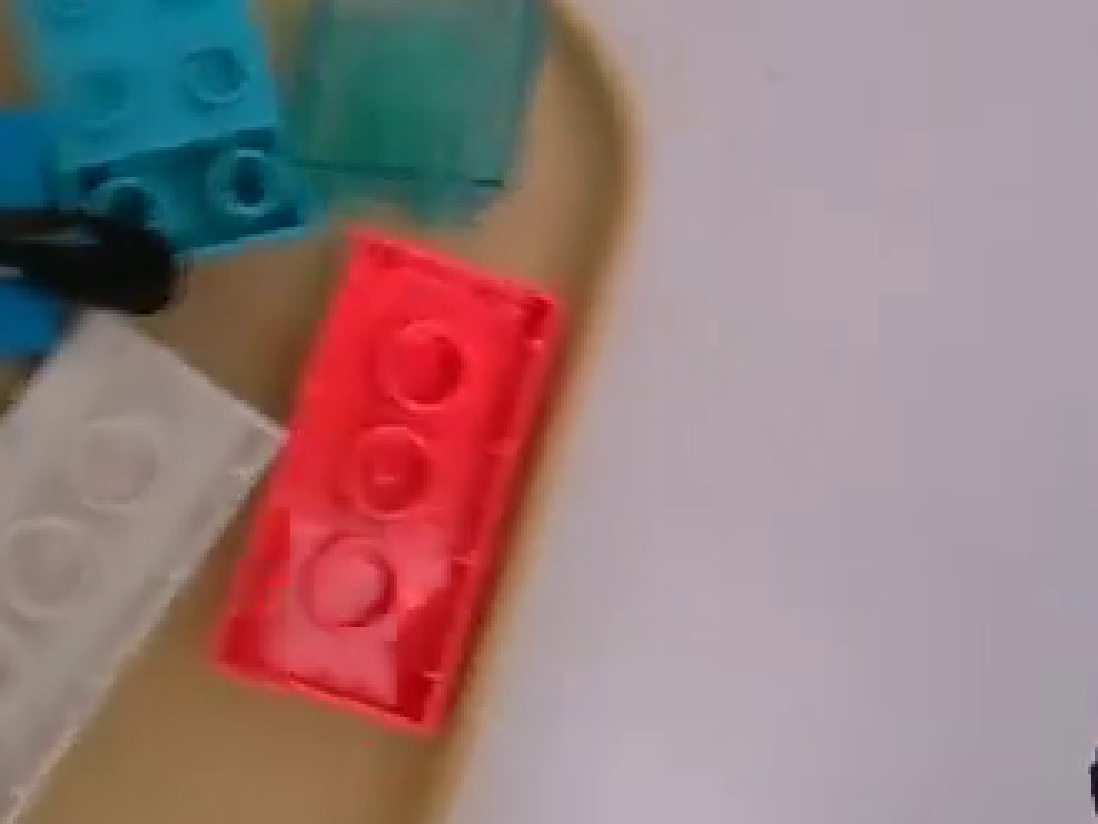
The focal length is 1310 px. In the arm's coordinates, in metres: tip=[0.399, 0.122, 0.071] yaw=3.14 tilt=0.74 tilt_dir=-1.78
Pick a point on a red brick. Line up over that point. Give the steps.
Red brick: pixel (392, 472)
Spot straight below the gripper: (364, 672)
Error right in the picture: about 0.003 m
Error up in the picture: about 0.027 m
Picture right, in the arm's axes = (cos(yaw), sin(yaw)) = (cos(3.14), sin(3.14)) = (-1.000, 0.002)
Picture up, in the arm's axes = (-sin(yaw), cos(yaw)) = (-0.002, -1.000)
Move = error right * picture right + error up * picture up = 0.003 * (-1.000, 0.002) + 0.027 * (-0.002, -1.000) = (-0.003, -0.027) m
New position = tip + move = (0.399, 0.122) + (-0.003, -0.027) = (0.396, 0.095) m
Length of the move = sqrt((-0.003)^2 + (-0.027)^2) = 0.027 m
Lined up before the move (within 0.02 m)? 0.027 >= 0.02, so no
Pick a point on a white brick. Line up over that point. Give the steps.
White brick: pixel (58, 578)
Spot straight below the gripper: (364, 672)
Error right in the picture: about -0.041 m
Error up in the picture: about 0.012 m
Picture right, in the arm's axes = (cos(yaw), sin(yaw)) = (cos(3.14), sin(3.14)) = (-1.000, 0.002)
Picture up, in the arm's axes = (-sin(yaw), cos(yaw)) = (-0.002, -1.000)
Move = error right * picture right + error up * picture up = -0.041 * (-1.000, 0.002) + 0.012 * (-0.002, -1.000) = (0.041, -0.012) m
New position = tip + move = (0.399, 0.122) + (0.041, -0.012) = (0.440, 0.110) m
Length of the move = sqrt(0.041^2 + (-0.012)^2) = 0.043 m
Lined up before the move (within 0.02 m)? 0.043 >= 0.02, so no
